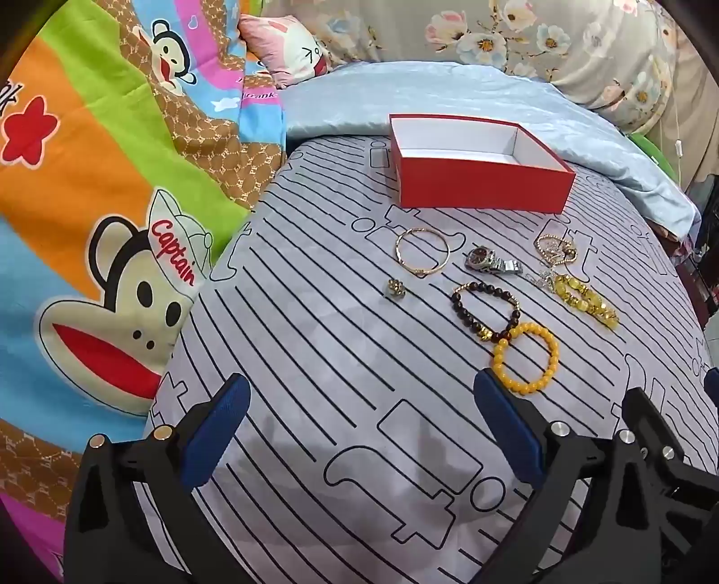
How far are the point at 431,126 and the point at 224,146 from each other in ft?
1.139

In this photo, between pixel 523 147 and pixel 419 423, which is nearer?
pixel 419 423

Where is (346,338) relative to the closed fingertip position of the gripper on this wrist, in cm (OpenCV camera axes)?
(-1.0, 0.2, 8.5)

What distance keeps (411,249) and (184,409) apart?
0.255 m

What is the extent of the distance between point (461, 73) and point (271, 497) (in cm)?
126.4

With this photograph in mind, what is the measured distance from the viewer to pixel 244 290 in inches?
9.81

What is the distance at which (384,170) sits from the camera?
0.370m

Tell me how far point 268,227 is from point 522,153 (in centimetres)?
41.1

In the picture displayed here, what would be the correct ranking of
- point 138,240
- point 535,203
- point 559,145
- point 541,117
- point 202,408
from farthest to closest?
point 541,117 > point 559,145 > point 535,203 > point 138,240 > point 202,408

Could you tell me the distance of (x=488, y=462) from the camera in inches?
5.72

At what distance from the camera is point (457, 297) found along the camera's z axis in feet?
0.736

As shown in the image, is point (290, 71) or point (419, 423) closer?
point (419, 423)

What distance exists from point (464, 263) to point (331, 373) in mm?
161

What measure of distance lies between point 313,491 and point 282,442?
0.134ft

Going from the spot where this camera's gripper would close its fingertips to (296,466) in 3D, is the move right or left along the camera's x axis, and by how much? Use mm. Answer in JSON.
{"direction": "left", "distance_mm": 42}

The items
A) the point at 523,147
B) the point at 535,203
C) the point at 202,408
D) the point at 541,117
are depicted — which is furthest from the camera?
the point at 541,117

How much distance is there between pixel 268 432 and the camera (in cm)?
17.1

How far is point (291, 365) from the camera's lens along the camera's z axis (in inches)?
8.01

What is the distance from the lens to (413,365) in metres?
0.197

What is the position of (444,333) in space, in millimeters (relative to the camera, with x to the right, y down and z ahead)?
(67, 33, 211)

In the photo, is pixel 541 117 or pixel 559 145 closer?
pixel 559 145

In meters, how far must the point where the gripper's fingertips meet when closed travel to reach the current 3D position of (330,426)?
0.075

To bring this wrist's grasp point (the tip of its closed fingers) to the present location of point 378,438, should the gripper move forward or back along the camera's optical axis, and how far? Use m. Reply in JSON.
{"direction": "forward", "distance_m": 0.035}

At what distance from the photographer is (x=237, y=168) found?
423mm

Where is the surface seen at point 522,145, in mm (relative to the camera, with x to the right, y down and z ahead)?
(271, -243, 354)

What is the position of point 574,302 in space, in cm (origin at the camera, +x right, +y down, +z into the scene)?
(21.0, 1.1, 21.1)

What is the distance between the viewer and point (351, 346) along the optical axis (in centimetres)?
21.1
